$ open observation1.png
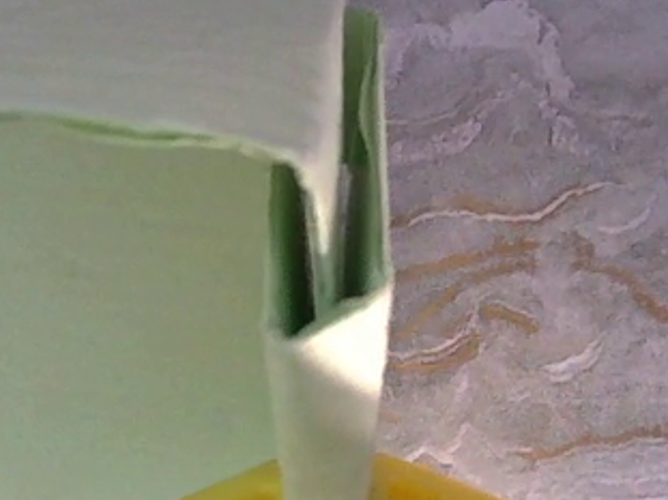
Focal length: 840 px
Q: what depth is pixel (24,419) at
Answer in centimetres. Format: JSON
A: {"value_cm": 12.4}
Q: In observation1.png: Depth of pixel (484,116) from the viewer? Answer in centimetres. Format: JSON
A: {"value_cm": 11.9}
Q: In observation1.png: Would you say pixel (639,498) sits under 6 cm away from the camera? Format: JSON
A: {"value": false}
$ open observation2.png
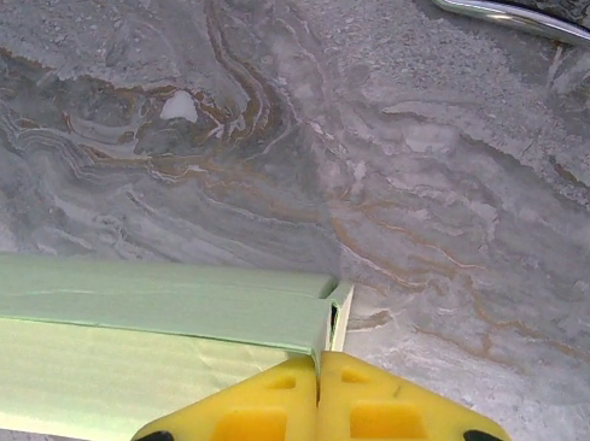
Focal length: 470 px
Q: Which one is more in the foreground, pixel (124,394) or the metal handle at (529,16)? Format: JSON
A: {"value": "pixel (124,394)"}
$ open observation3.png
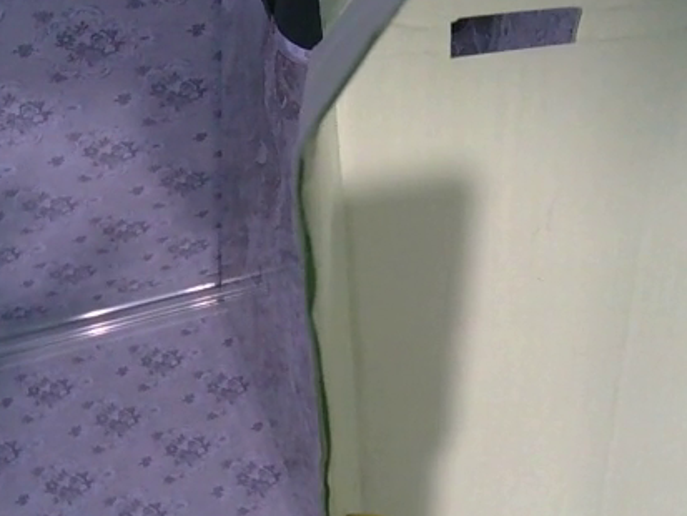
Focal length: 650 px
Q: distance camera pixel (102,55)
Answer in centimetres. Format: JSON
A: {"value_cm": 51.3}
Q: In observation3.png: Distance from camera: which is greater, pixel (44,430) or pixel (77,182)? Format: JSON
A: {"value": "pixel (44,430)"}
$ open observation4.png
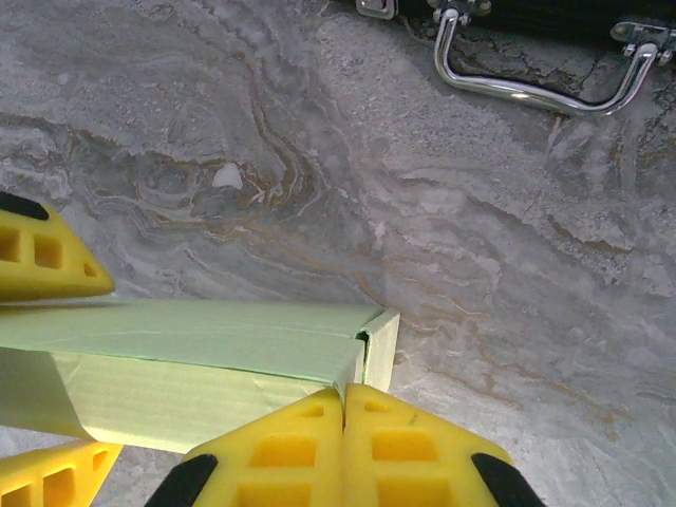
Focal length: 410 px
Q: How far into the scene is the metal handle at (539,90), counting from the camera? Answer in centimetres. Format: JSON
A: {"value_cm": 21.7}
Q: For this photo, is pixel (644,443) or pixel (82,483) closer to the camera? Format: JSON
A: {"value": "pixel (82,483)"}
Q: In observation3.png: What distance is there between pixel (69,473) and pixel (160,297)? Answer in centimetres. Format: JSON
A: {"value_cm": 23.1}
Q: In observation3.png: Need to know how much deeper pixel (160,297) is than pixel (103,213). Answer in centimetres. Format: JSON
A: {"value_cm": 14.7}
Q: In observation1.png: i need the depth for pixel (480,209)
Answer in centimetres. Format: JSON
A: {"value_cm": 12.1}
